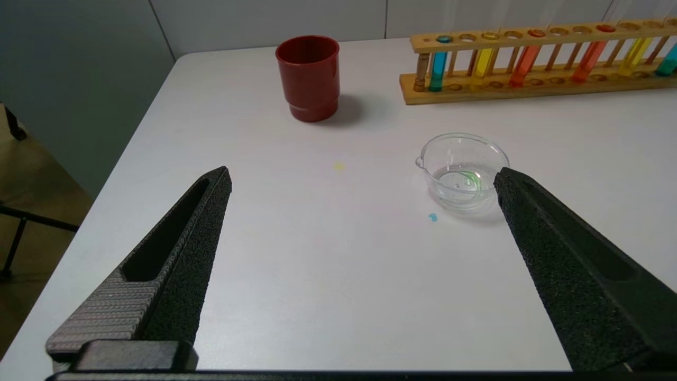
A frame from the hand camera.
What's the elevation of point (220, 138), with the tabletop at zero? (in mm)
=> 0mm
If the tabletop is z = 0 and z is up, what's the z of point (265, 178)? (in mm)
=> 0mm
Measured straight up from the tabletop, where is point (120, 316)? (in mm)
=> 228mm
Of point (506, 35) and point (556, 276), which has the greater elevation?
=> Point (556, 276)
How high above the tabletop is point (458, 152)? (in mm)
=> 17mm
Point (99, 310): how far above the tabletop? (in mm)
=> 228mm
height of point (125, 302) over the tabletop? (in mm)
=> 228mm
